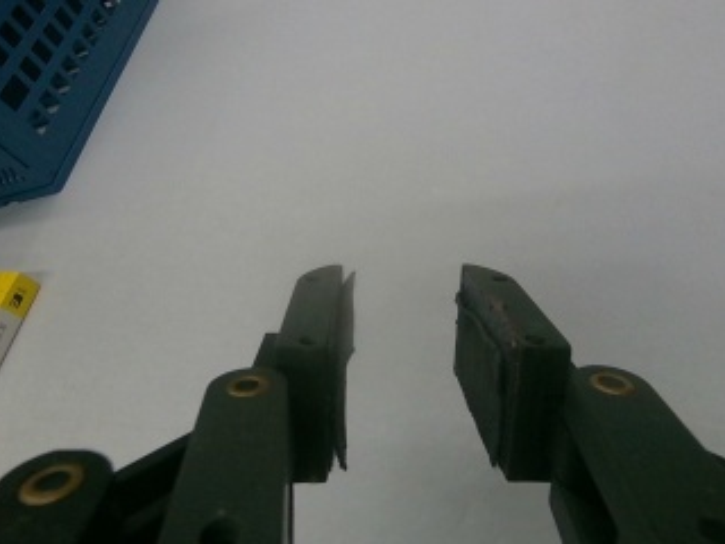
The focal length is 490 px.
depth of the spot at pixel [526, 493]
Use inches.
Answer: 5.2
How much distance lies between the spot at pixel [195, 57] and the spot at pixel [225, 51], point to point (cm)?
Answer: 2.6
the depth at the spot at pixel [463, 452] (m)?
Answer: 0.144
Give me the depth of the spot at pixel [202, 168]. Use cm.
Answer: 26.2
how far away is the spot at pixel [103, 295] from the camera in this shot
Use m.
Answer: 0.238
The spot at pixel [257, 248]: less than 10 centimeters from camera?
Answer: no
